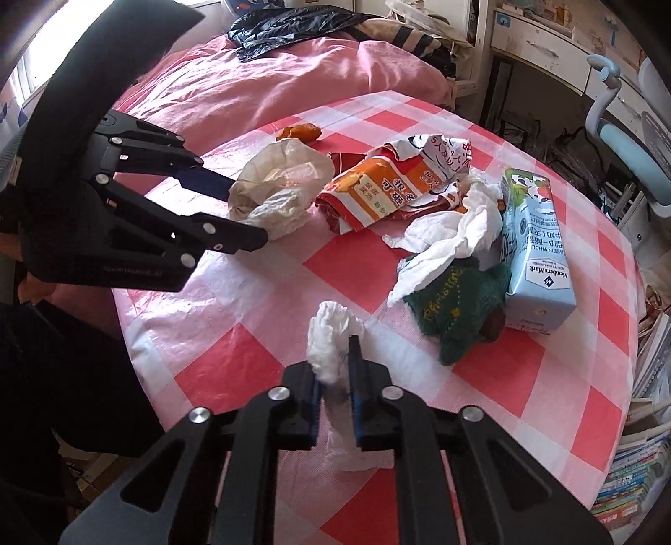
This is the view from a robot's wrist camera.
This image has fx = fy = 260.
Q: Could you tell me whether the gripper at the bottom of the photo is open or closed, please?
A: Mostly closed, around something white
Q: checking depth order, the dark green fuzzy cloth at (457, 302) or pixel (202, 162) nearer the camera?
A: Between pixel (202, 162) and the dark green fuzzy cloth at (457, 302), the nearer to the camera turns out to be the dark green fuzzy cloth at (457, 302).
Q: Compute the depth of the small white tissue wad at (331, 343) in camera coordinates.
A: The small white tissue wad at (331, 343) is at a depth of 10.6cm.
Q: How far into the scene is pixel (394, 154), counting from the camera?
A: Pixel (394, 154) sits 17.8cm from the camera.
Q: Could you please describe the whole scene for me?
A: A round table with a red and white checked cover holds crumpled tissues, an orange wrapper, a blue carton and a dark green fuzzy item. Two black grippers reach in, one from the left and one from the bottom. Behind the table are a bed with pink bedding, a white desk with drawers and a blue-grey chair.
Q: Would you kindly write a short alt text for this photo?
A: Two black grippers reach over a checked tablecloth scattered with wrappers and crumpled tissues.
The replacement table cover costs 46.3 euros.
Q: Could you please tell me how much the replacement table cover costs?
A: The replacement table cover costs 46.3 euros.
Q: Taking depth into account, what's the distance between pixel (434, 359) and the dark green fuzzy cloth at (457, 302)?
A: The estimated distance from the dark green fuzzy cloth at (457, 302) to pixel (434, 359) is 3.4cm.
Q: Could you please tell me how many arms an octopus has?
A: Eight arms
